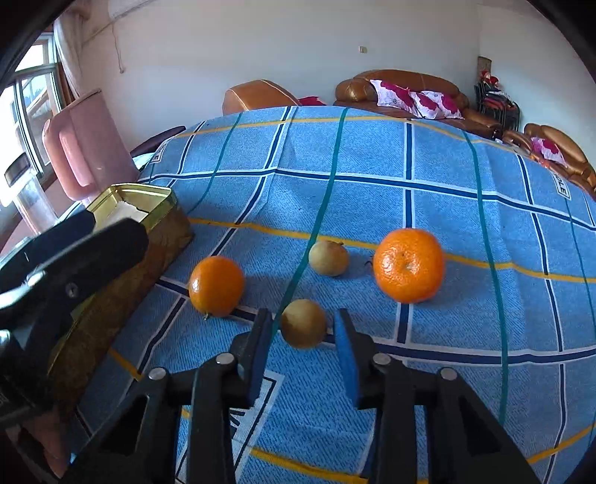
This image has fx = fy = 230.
Question: Would you mind estimating how wide the small brownish-green fruit at (x=303, y=318) is? Give it in centimeters. Digits only.
Answer: 2.4

Question: If you stretched a string from the orange at (x=408, y=261) straight to the small brownish-green fruit at (x=303, y=318), how long would it be? Give it in centimeters. Digits only.
Answer: 6.5

Question: Report the depth value at the orange at (x=408, y=261). Give it in centimeters. Digits only.
Answer: 11.7

